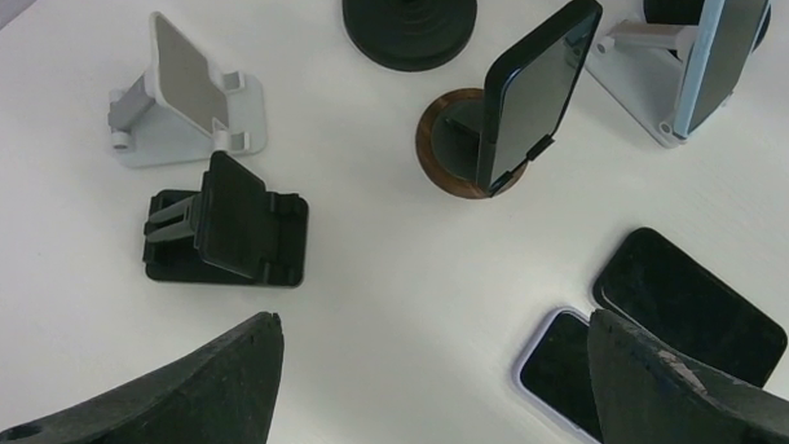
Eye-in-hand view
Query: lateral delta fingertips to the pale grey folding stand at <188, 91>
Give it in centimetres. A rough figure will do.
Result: left by 17 centimetres
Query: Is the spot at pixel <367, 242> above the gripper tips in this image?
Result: yes
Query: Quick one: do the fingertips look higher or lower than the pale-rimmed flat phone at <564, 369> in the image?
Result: higher
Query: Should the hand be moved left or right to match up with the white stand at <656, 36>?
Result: right
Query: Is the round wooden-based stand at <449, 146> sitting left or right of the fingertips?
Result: right
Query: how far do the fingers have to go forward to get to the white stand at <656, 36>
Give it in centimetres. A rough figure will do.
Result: approximately 31 centimetres
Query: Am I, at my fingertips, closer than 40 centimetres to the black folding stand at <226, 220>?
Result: yes
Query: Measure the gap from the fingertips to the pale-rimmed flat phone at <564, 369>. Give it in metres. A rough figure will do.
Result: approximately 0.29 metres
